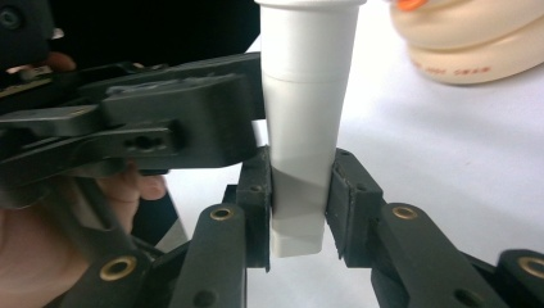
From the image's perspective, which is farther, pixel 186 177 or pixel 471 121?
pixel 186 177

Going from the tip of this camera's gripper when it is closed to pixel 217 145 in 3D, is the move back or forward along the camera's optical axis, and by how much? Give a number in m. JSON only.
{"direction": "back", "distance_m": 0.039}

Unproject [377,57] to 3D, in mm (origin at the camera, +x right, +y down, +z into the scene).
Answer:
(100, -91, 261)

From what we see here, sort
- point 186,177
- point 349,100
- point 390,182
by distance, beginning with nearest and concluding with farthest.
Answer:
point 390,182, point 349,100, point 186,177

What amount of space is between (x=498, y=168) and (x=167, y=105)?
0.17 m

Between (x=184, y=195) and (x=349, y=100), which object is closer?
(x=349, y=100)

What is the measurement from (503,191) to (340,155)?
106 mm

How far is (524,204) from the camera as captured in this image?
134 millimetres

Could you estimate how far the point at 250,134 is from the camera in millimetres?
78

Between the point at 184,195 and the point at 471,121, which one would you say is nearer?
the point at 471,121

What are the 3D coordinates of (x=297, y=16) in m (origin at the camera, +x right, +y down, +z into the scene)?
(0.006, -0.030, 0.061)

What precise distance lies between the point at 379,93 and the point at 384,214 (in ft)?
0.62

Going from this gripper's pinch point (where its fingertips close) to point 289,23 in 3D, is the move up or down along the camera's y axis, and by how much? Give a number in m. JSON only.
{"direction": "up", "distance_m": 0.037}

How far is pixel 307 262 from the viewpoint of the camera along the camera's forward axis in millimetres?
198

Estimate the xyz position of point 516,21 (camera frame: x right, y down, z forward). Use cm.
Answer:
(12.1, -6.6, 13.7)

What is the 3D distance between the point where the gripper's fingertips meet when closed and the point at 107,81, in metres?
0.09

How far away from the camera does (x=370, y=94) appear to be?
0.24 metres

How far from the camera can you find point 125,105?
0.250 feet

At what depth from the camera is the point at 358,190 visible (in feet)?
0.24

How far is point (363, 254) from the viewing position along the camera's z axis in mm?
80

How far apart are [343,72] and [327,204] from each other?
4.5 centimetres

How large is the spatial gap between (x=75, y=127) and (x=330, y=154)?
0.245 feet

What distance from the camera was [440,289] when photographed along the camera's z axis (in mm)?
48

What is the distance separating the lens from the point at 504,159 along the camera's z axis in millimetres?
149

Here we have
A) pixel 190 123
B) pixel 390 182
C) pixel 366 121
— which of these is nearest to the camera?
pixel 190 123

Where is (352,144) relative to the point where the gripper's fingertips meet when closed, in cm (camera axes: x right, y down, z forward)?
(5.7, -1.6, 11.5)
